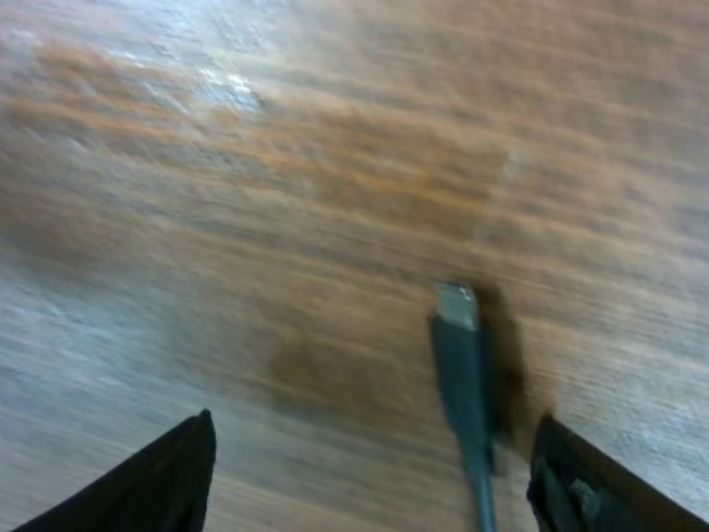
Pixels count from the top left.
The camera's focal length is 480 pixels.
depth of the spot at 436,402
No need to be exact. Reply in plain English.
The distance from the camera to the spot at 436,402 is 0.09 meters.

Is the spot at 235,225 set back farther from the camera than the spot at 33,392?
Nope

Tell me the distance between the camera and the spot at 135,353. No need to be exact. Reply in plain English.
The camera depth at the spot at 135,353 is 0.11 meters.

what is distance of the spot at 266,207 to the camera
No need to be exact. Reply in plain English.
From the viewpoint of this photo, the spot at 266,207 is 0.09 meters away.

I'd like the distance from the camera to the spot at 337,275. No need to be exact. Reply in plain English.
From where the picture was taken, the spot at 337,275 is about 0.09 meters away.

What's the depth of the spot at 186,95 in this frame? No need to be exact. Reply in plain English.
The spot at 186,95 has a depth from the camera of 0.08 meters.

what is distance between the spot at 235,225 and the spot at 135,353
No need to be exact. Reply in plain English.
The estimated distance from the spot at 135,353 to the spot at 235,225 is 0.04 meters.

